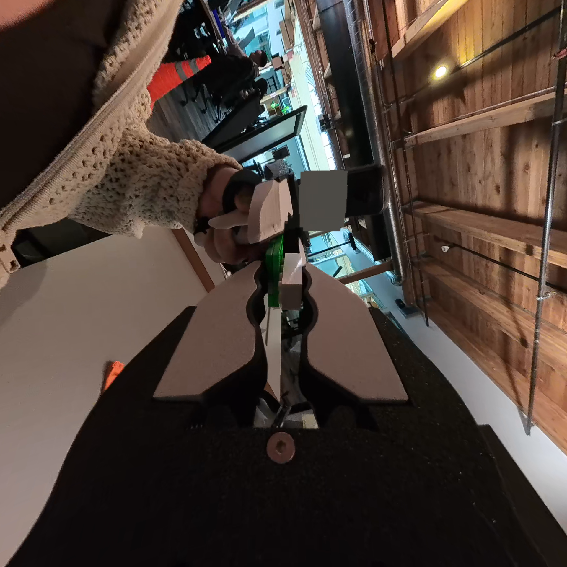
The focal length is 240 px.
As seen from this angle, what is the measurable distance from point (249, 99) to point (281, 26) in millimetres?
5614

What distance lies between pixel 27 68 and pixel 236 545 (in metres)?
0.222

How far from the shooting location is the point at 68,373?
28.8 centimetres

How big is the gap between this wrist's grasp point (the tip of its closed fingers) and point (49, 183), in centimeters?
16.3

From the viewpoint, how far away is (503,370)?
12.520 feet

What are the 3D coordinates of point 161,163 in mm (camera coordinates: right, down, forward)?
(-120, -118, 234)

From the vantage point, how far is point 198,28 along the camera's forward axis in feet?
9.717

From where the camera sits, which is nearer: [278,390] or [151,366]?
[151,366]

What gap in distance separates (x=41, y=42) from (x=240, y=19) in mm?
6027

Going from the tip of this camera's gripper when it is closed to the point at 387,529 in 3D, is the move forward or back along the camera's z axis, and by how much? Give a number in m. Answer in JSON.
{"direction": "back", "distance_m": 0.104}

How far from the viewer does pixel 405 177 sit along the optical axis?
4.724 m

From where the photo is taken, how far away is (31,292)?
280 millimetres

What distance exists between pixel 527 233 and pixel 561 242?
1.136 ft

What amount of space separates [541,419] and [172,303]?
4.796 meters

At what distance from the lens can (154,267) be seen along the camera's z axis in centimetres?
50.3

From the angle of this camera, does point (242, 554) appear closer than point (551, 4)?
Yes

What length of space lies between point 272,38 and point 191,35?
2626 mm

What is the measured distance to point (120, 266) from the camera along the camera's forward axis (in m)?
0.419

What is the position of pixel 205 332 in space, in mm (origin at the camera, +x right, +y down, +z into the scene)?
(-27, 17, 82)

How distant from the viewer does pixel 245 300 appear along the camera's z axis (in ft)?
0.313

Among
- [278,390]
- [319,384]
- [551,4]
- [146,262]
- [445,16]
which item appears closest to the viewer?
[319,384]

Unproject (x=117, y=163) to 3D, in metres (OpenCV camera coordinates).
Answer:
(-0.162, -0.117, 0.232)

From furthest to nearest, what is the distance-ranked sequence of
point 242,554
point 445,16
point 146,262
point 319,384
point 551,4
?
point 445,16
point 551,4
point 146,262
point 319,384
point 242,554

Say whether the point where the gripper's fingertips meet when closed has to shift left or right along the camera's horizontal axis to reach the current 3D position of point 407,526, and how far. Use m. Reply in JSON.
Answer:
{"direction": "right", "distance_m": 0.021}

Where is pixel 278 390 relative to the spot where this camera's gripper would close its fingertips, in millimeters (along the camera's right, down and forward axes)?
(-20, 427, 786)

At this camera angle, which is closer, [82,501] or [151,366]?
[82,501]

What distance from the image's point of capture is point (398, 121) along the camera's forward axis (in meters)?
3.956
